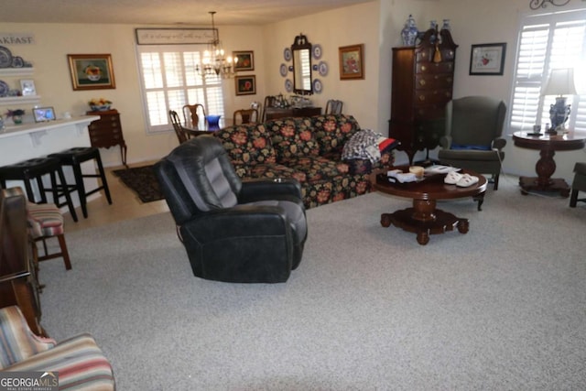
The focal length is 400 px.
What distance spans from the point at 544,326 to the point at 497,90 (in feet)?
14.1

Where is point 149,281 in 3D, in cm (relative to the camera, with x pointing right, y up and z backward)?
(-112, -67, -309)

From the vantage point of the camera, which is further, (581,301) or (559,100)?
(559,100)

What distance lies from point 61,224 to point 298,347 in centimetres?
216

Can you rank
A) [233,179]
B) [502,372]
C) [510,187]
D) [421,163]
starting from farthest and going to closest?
[510,187] → [421,163] → [233,179] → [502,372]

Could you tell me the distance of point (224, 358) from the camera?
2219 millimetres

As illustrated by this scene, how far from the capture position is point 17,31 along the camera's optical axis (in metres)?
6.26

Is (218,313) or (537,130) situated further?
(537,130)

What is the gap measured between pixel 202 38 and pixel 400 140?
4.45 meters

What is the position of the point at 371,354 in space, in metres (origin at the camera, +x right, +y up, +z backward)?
(0.43, -0.88, -2.20)

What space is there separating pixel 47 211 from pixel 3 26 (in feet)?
15.5

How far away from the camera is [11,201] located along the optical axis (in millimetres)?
2771

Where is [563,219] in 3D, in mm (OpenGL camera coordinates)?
(2685, -236, -3941)

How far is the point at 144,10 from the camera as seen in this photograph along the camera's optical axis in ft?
18.4

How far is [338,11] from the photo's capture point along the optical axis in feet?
20.9

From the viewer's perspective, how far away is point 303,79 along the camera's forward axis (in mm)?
7516

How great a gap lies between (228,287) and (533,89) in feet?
16.0

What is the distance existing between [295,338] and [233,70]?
22.7ft

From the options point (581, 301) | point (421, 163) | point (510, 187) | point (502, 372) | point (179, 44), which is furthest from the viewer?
point (179, 44)

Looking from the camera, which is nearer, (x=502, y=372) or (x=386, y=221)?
(x=502, y=372)

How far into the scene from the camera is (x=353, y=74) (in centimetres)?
634

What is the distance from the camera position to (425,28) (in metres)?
6.25

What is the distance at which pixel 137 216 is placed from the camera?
459cm
